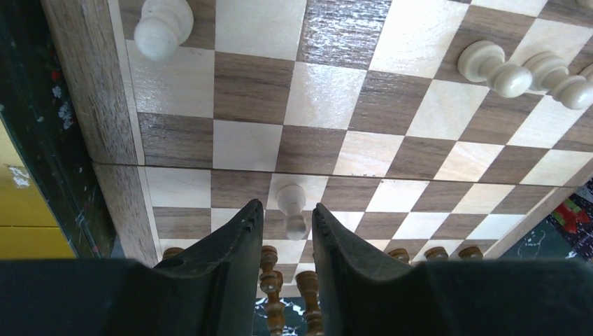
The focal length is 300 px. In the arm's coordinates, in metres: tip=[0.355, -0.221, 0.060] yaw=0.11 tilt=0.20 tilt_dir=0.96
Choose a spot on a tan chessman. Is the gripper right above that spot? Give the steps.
Tan chessman: pixel (308, 286)
Where the gripper would land: (282, 184)
Error right in the picture ≈ 0.016 m
Error up in the picture ≈ -0.098 m
Picture right, in the arm's axes = (cos(yaw), sin(yaw)) = (cos(0.11), sin(0.11)) = (0.994, 0.110)
Picture up, in the arm's axes = (-sin(yaw), cos(yaw)) = (-0.110, 0.994)
Move = error right × picture right + error up × picture up = 0.016 × (0.994, 0.110) + (-0.098) × (-0.110, 0.994) = (0.027, -0.096) m
Goal = tip + move = (0.355, -0.221) + (0.027, -0.096) = (0.382, -0.317) m
Distance to move = √(0.027² + (-0.096)²) = 0.100 m
Lined up (within 0.02 m)? 0.100 ≥ 0.02, so no
